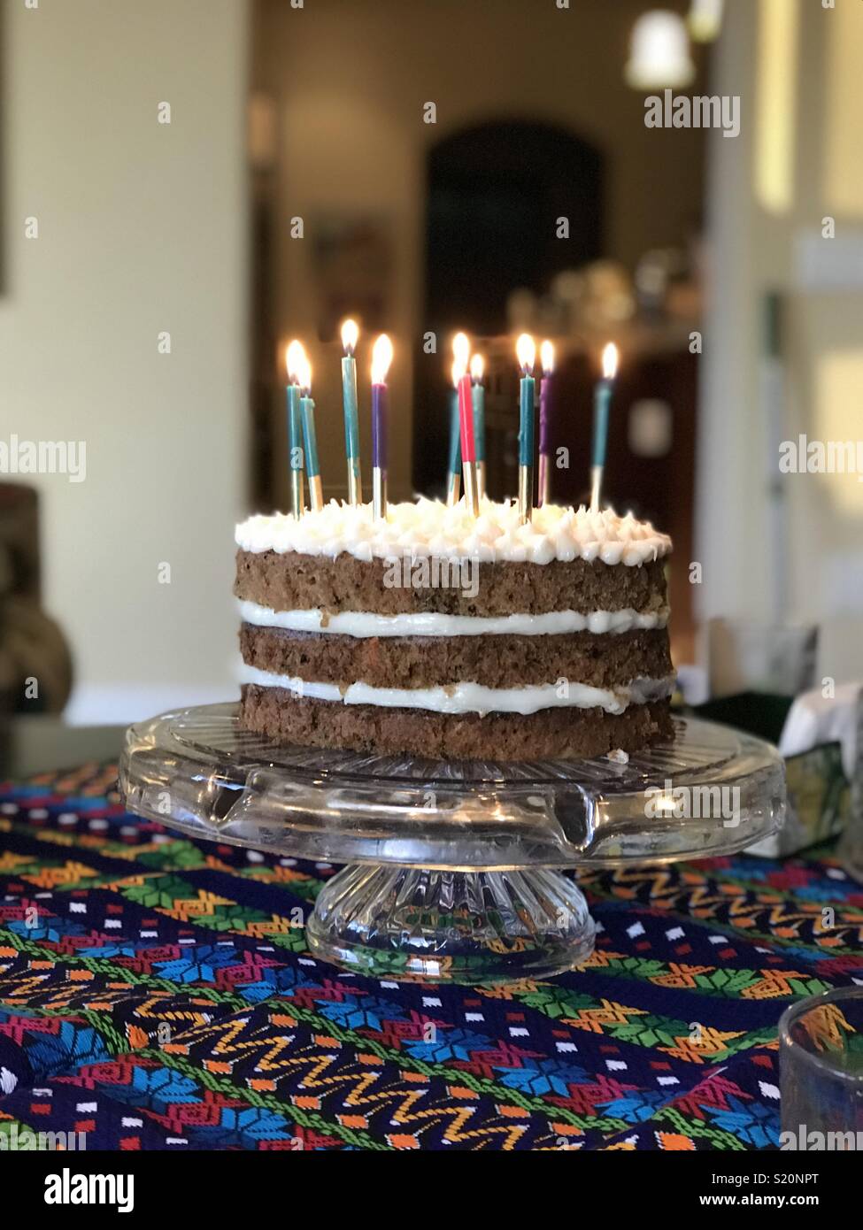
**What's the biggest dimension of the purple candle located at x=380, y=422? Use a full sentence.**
The longest measurement of the purple candle located at x=380, y=422 is around 0.083m.

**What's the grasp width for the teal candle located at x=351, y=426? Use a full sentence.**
Edge to edge, the teal candle located at x=351, y=426 spans 0.006m.

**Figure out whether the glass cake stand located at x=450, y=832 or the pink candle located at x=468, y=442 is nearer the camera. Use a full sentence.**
In the comparison between the pink candle located at x=468, y=442 and the glass cake stand located at x=450, y=832, the closer to the camera is the glass cake stand.

